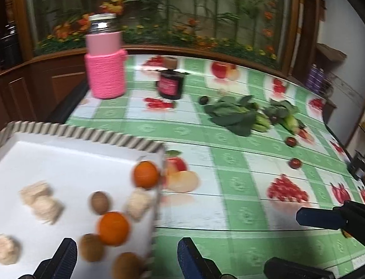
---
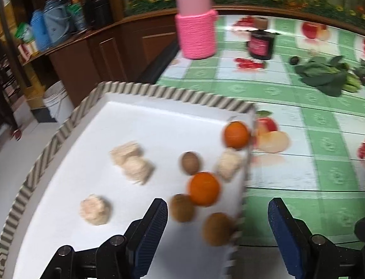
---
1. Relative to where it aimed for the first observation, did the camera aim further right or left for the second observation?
left
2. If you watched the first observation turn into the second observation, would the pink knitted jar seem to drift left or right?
right
